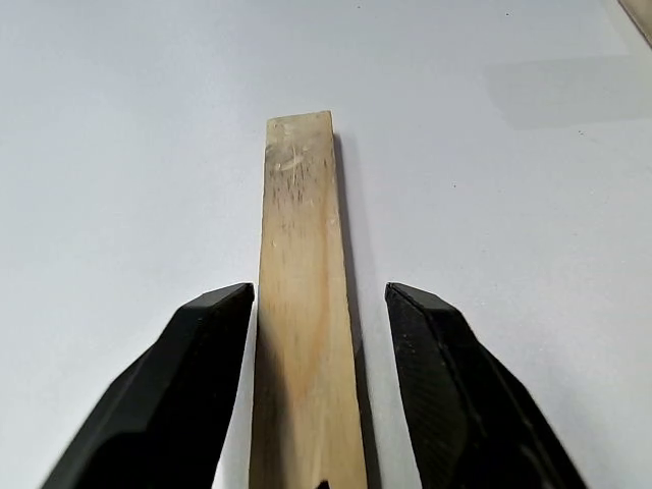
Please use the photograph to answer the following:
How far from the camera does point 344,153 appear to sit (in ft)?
0.459

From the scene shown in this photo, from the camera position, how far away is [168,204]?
133mm

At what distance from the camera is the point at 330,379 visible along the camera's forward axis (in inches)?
3.24

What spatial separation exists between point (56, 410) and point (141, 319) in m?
0.037

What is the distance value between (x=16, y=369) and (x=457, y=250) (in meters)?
0.164

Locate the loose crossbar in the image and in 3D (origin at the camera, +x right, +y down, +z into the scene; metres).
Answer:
[302,254], at (-0.008, -0.004, 0.103)

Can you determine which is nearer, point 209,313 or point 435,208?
point 209,313

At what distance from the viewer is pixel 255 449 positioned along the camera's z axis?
7.9 cm

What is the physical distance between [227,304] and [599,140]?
0.165 metres

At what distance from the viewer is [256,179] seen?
5.39 inches

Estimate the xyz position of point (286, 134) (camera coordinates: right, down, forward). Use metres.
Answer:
(-0.016, -0.053, 0.124)

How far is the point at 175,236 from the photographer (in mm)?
127

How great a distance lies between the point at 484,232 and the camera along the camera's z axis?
0.117 metres

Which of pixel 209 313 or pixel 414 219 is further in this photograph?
pixel 414 219

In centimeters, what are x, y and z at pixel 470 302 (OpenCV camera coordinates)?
(5.0, 1.2, 10.7)

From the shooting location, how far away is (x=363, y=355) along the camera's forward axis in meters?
0.105

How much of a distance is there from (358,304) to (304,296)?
25 mm

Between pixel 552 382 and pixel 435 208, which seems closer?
pixel 552 382
